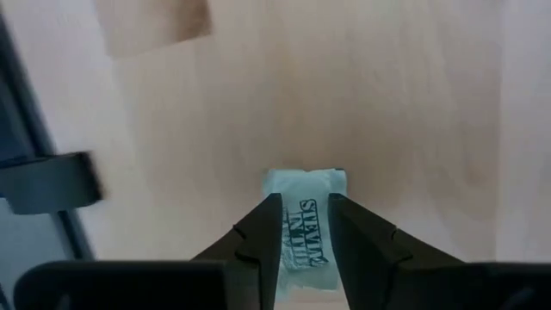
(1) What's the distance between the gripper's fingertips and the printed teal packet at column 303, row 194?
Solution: 0.2 inches
